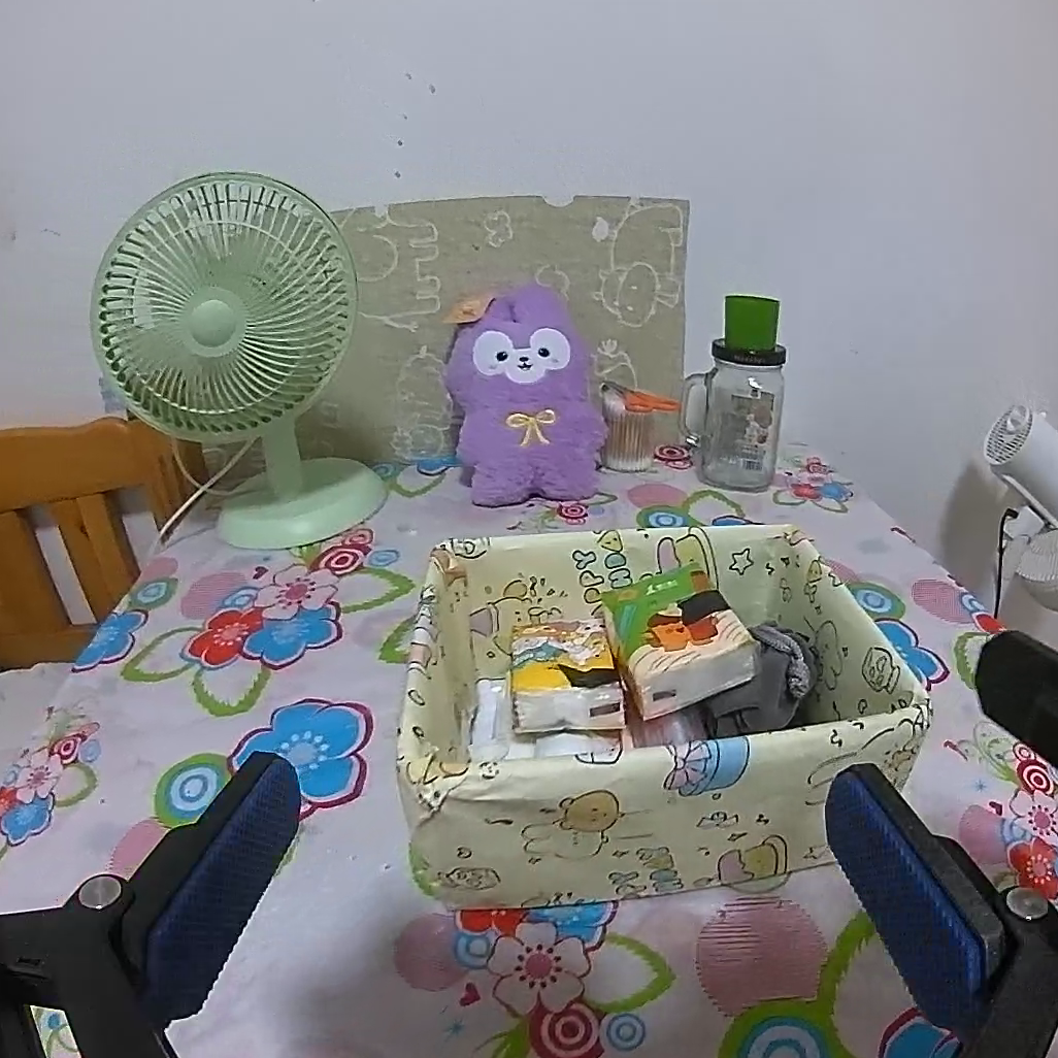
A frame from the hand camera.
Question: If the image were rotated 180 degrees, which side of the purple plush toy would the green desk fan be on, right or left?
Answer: right

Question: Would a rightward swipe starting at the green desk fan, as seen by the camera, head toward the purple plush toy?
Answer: yes

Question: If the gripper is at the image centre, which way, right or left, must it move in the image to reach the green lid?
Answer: right

